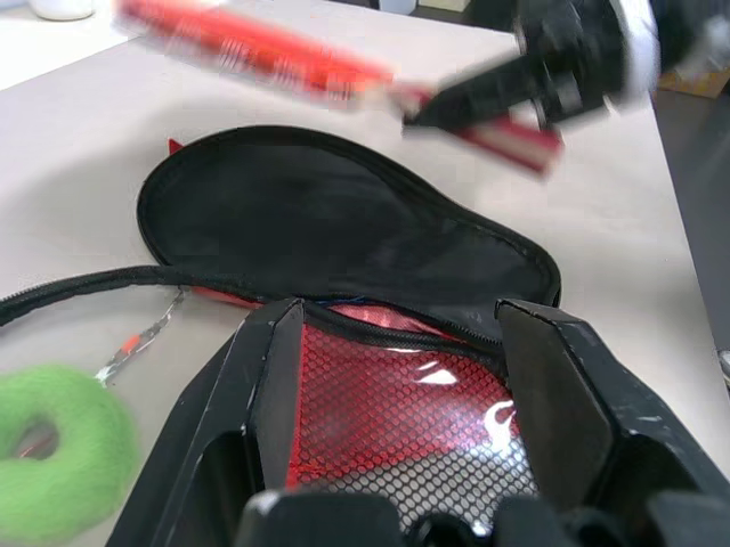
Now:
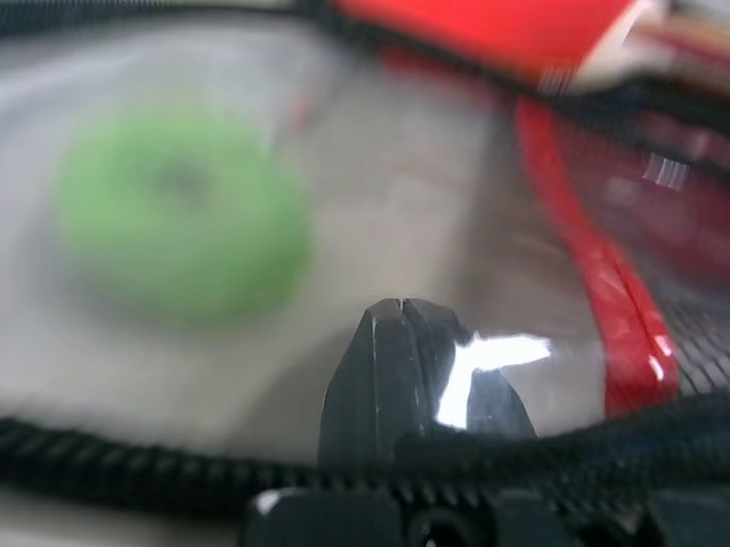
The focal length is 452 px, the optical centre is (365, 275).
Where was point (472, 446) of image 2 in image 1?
out of view
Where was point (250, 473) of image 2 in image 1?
on the gripper
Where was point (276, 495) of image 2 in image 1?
on the gripper
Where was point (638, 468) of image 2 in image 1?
out of view
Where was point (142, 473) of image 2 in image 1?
out of view
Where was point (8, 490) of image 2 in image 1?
out of view
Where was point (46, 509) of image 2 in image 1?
out of view
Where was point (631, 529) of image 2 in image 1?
on the gripper
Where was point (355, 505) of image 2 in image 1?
on the gripper
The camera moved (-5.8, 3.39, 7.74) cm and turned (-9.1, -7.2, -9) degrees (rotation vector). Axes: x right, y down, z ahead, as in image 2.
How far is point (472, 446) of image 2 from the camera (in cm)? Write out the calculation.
Match in image 1: out of view, so can't triangulate
Depth: about 9.4 cm
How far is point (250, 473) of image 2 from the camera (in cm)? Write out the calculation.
Match in image 1: it moves with the camera, so can't triangulate
Depth: about 8.8 cm
